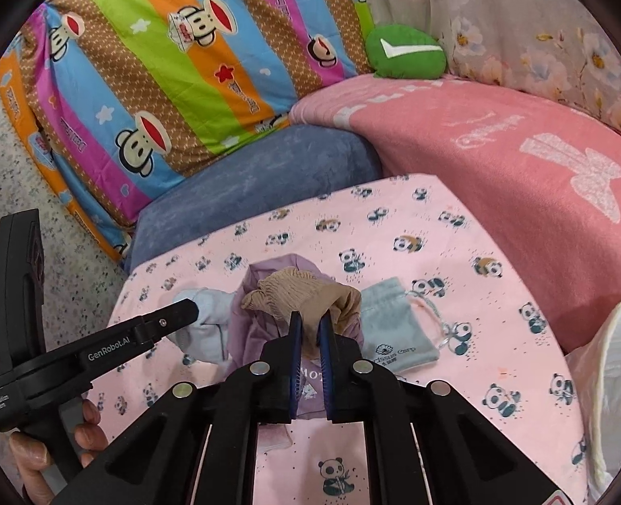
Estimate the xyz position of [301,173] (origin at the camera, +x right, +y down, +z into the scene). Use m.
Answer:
(-0.022, -0.188, 0.574)

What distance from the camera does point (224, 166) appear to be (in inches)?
29.71

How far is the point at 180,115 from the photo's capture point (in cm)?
63.2

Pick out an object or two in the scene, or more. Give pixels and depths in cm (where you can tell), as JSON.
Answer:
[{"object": "grey drawstring pouch", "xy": [394, 328], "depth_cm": 20.0}, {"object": "tan sock", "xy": [305, 291]}, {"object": "striped monkey quilt", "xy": [168, 82], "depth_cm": 53.7}, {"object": "crumpled purple garment", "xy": [261, 328]}]

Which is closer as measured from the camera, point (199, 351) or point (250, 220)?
point (199, 351)

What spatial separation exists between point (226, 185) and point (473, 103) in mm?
689

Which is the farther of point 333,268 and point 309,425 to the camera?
point 333,268

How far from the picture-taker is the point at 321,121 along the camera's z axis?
2.296 feet

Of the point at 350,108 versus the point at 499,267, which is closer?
the point at 499,267

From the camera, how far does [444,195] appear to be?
1.048ft

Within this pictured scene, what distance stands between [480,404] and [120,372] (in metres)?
0.45

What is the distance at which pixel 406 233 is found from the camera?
0.946 ft

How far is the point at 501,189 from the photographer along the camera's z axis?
278mm

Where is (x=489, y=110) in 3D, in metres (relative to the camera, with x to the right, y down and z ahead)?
(0.426, -0.344, 0.406)

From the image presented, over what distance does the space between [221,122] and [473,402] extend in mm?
909

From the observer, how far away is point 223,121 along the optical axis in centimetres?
71.9

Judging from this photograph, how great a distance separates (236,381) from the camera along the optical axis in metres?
0.07

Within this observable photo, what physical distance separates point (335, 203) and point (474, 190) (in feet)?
0.76
